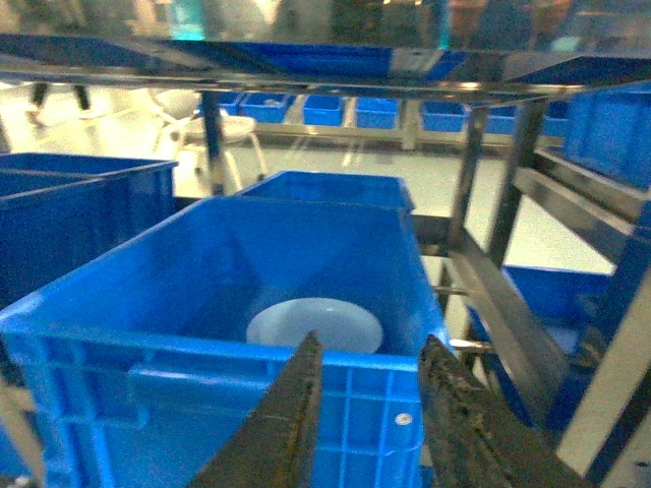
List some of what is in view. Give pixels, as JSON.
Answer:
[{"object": "blue tray", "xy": [315, 249]}]

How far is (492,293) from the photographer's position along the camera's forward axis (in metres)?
0.804

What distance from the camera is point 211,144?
1081 millimetres

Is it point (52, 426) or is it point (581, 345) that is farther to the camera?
point (581, 345)

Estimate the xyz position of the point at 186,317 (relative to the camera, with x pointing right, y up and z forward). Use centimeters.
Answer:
(-21.3, -9.6, 59.8)

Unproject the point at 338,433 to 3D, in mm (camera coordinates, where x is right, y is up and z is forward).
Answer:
(5, -128, 286)

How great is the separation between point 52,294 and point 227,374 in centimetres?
17.5

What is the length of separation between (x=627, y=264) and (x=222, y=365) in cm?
33.4

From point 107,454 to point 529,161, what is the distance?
0.958m

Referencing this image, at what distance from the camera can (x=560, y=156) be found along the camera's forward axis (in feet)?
3.278

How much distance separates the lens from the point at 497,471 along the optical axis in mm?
62

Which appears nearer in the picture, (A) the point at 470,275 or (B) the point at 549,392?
(B) the point at 549,392

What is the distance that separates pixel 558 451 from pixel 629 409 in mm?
82

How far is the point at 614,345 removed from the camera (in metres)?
0.349

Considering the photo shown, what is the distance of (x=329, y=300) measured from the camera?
2.116ft

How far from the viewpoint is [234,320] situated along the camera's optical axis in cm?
62.9

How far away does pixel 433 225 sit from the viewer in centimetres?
112.0

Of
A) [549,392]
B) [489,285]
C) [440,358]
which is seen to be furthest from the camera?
[489,285]
